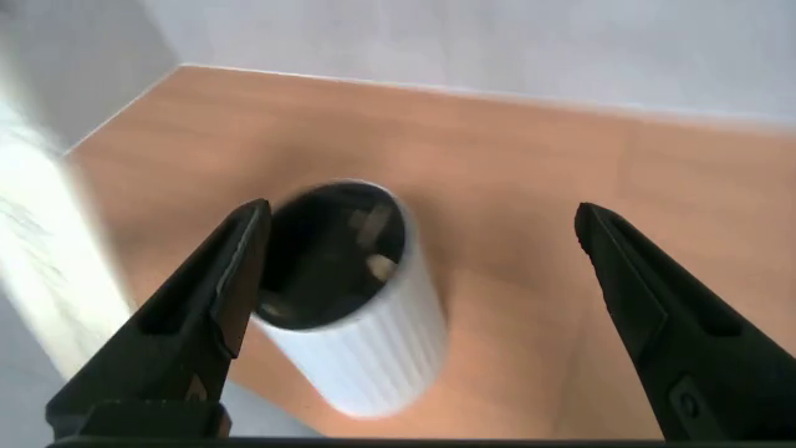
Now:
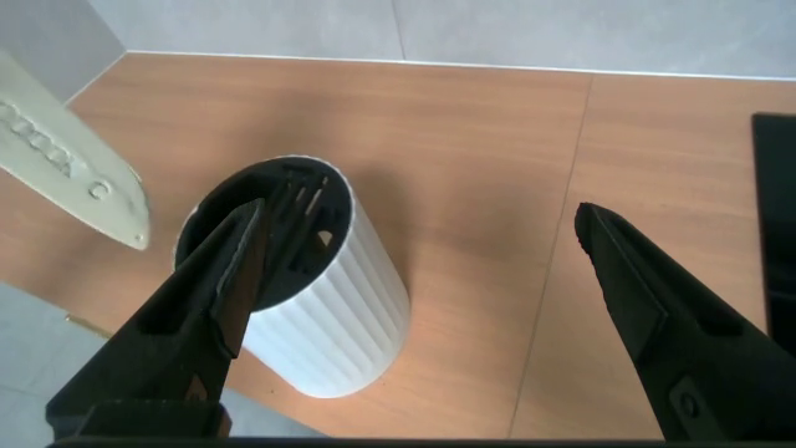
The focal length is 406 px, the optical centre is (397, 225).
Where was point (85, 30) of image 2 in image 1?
[145, 44]
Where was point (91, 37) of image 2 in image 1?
[149, 51]
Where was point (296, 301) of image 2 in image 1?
[353, 324]
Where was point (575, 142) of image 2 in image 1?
[616, 179]
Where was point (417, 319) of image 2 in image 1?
[453, 345]
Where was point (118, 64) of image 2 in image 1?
[172, 76]
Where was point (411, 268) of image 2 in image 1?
[449, 295]
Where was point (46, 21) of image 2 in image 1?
[112, 35]
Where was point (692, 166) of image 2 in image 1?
[737, 210]
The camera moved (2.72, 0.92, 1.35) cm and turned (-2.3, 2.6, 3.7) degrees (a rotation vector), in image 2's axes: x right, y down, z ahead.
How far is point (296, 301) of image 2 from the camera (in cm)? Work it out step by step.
Match in image 1: (353, 324)
Lens distortion: small
Without the rotation = (353, 324) rotated by (2.3, -2.6, -3.7) degrees = (341, 311)
Shift in x = 341 - 296 = 45 px
Pixels from centre = 341 - 397 = -56 px
Depth = (focal length * move right - pixels from centre * move ahead) / shift = (406 * 2.72 - (-56) * 1.35) / 45 = (1104.32 - (-75.6)) / 45 = 1179.92 / 45 = 26.2 cm
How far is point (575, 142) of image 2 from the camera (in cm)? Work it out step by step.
Match in image 1: (616, 179)
Lens distortion: small
Without the rotation = (616, 179) rotated by (2.3, -2.6, -3.7) degrees = (590, 150)
Shift in x = 590 - 575 = 15 px
Pixels from centre = 590 - 397 = 193 px
Depth = (focal length * move right - pixels from centre * move ahead) / shift = (406 * 2.72 - 193 * 1.35) / 15 = (1104.32 - 260.55) / 15 = 843.77 / 15 = 56.3 cm
